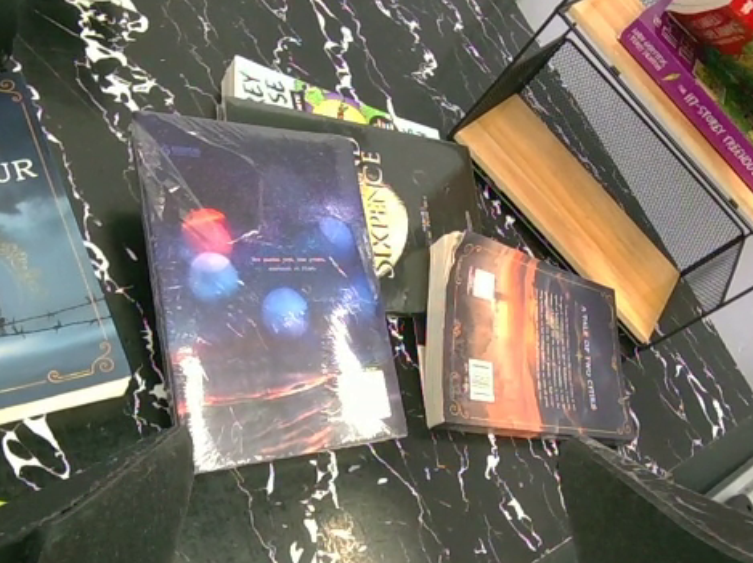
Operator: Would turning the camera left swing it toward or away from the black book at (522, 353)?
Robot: away from
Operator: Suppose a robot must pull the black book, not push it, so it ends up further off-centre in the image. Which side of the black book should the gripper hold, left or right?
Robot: right
